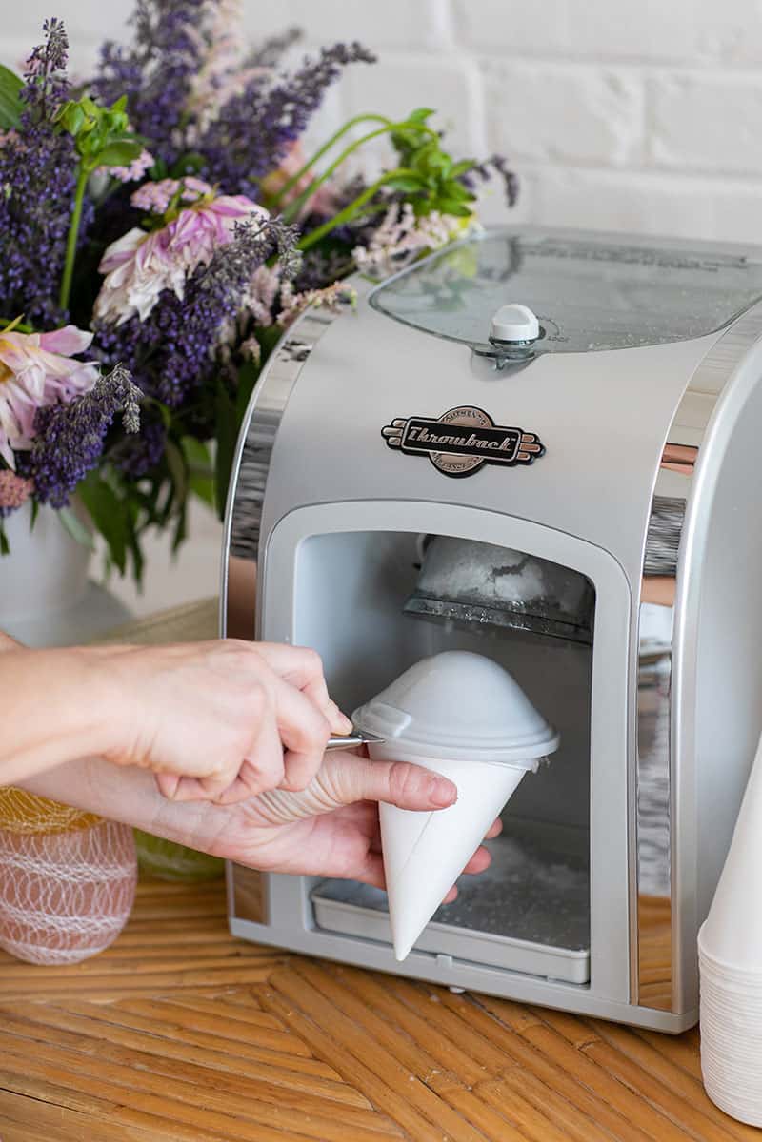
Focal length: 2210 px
distance camera the metal drip tray at (489, 912)
In centimetres, please. Tell me briefly. Answer: The metal drip tray at (489, 912) sits about 114.2 cm away.
Straight-line distance, the throwback logo badge at (463, 441) to the white dome lid at (458, 712), in centimetres? Tell me briefly. Answer: I'd say 13.1 cm.
What's the distance from my viewpoint to the throwback logo badge at (463, 441), in centimetres? Tell me briefly. Answer: Approximately 105.8 cm.
